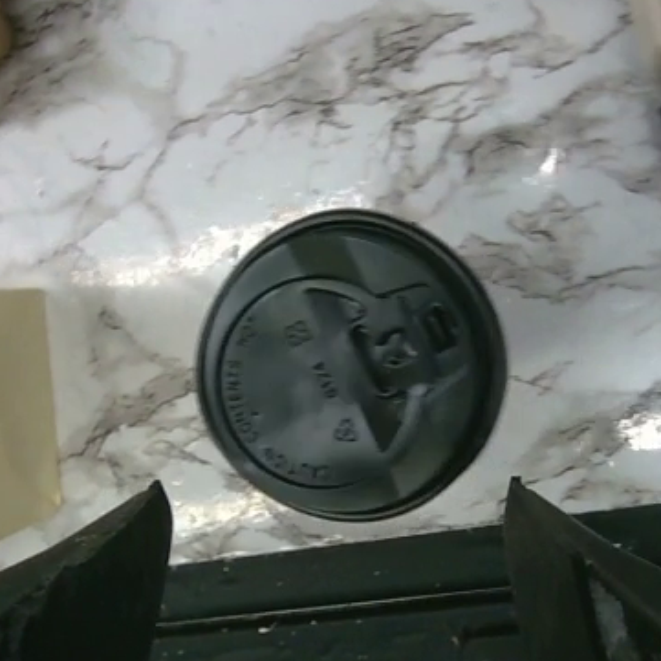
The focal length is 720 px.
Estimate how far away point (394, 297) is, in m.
0.190
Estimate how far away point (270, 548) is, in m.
0.343
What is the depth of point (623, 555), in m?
0.106
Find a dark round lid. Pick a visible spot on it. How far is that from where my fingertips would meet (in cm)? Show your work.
Where the fingertips would meet: at (336, 511), depth ≈ 14.9 cm
Dark round lid: at (354, 361), depth ≈ 19.7 cm
Forward = object depth - fingertip depth = 19.7 - 14.9 = 4.8 cm
Right of the fingertips ≈ 0.3 cm
Down from the fingertips ≈ -3.4 cm
Distance = √(forward² + right² + down²) = √(4.8² + 0.3² + (-3.4)²) = 5.9 cm
